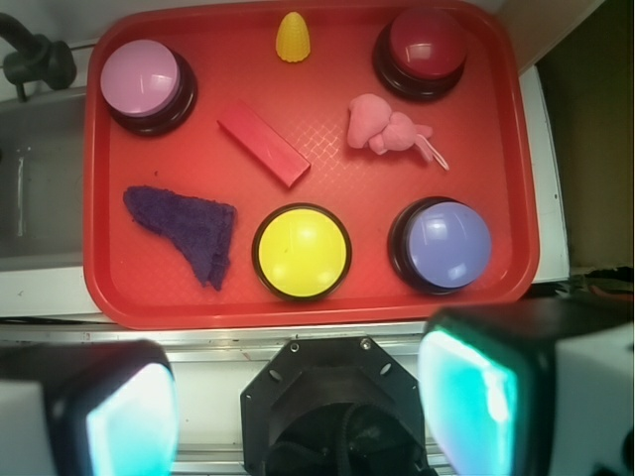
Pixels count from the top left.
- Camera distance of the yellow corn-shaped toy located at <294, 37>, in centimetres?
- roughly 29.8 cm
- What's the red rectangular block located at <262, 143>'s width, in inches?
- roughly 1.1 in
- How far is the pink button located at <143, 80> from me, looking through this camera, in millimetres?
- roughly 292 mm
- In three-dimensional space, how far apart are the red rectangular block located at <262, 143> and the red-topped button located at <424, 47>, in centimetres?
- roughly 16.9 cm
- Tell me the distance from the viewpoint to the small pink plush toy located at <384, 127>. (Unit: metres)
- roughly 0.276 m
